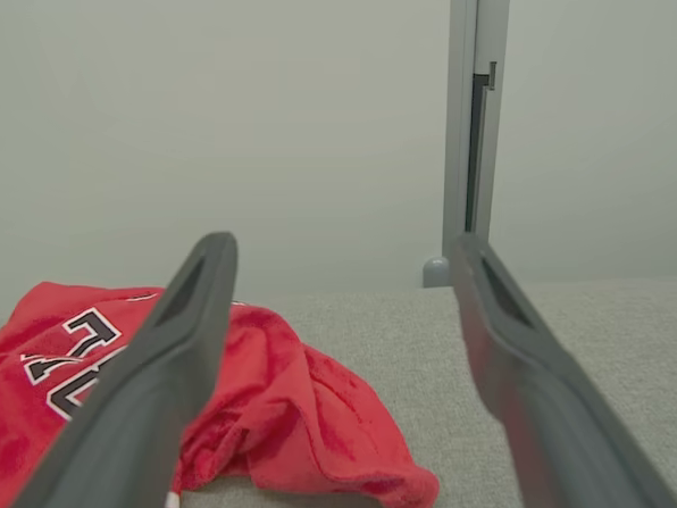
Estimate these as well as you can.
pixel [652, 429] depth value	29.4 centimeters
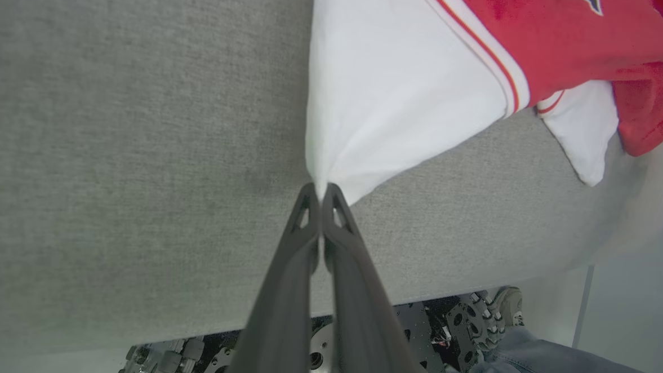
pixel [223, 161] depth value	11.9 centimeters
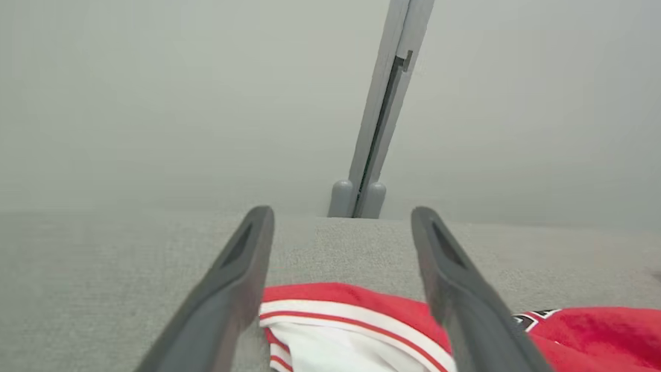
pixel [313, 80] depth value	61.0 centimeters
